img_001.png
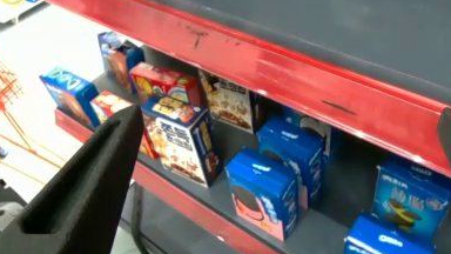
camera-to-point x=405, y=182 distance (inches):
19.1
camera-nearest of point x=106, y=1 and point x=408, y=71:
point x=408, y=71
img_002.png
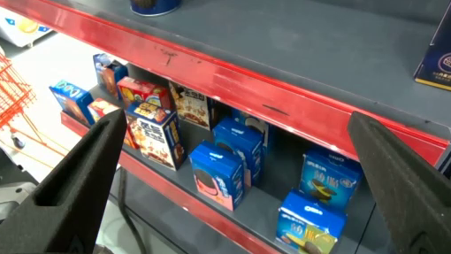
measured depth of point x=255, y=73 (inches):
10.9
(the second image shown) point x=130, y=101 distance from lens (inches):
32.3
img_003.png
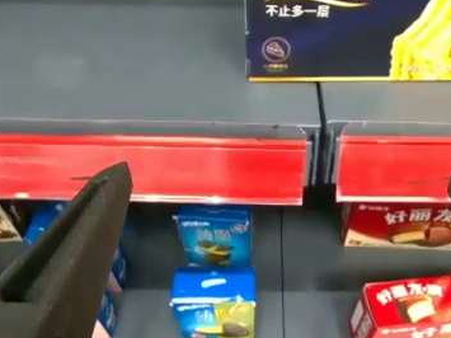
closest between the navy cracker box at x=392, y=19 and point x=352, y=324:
navy cracker box at x=392, y=19
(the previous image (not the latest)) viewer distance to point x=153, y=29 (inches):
13.4
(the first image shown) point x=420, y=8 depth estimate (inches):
11.1
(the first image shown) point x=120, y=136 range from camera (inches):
4.2
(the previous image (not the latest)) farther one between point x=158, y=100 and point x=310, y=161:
point x=158, y=100
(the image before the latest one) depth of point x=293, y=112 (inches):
10.4
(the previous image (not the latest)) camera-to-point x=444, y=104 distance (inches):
8.8
